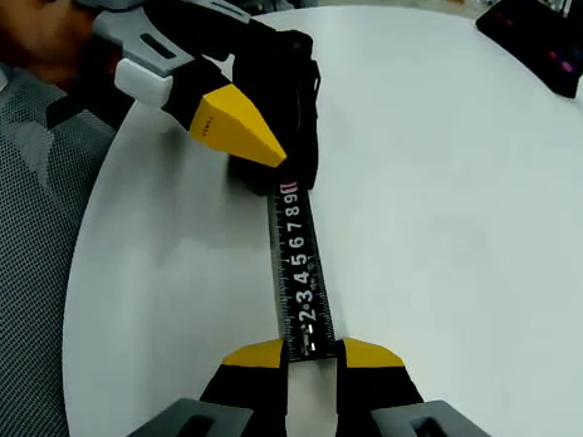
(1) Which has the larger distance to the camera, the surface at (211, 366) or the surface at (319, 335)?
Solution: the surface at (211, 366)
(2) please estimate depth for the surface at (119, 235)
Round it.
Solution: around 18 cm
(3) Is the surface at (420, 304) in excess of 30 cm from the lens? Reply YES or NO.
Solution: NO
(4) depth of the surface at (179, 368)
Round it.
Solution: around 13 cm
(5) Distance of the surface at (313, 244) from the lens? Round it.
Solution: around 13 cm
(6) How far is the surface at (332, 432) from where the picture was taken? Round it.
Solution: around 10 cm
